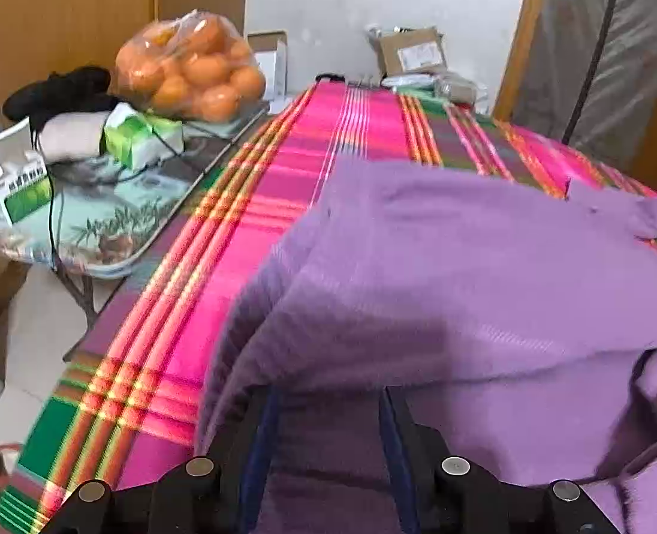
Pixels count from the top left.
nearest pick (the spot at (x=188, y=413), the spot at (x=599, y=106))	spot at (x=188, y=413)
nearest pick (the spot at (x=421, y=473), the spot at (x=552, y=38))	spot at (x=421, y=473)
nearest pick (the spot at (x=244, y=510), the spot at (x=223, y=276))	spot at (x=244, y=510)
